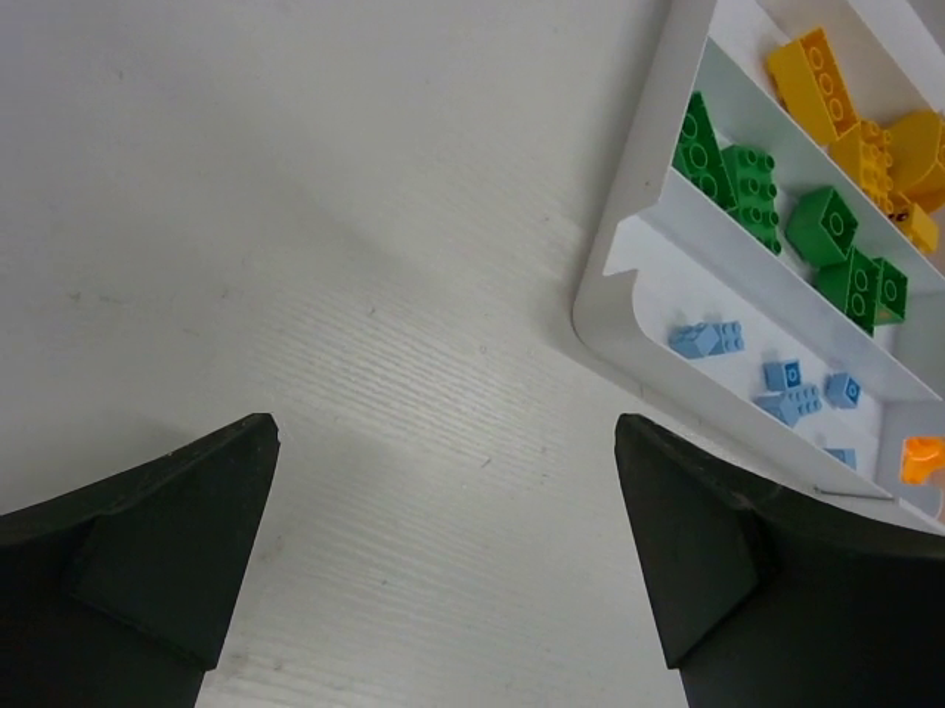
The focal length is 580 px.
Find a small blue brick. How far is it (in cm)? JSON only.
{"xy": [783, 375], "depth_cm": 30.9}
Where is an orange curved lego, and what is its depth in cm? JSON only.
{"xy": [923, 453], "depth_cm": 37.3}
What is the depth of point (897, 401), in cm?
37.0
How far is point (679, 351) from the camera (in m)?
0.28
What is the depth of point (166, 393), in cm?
17.5
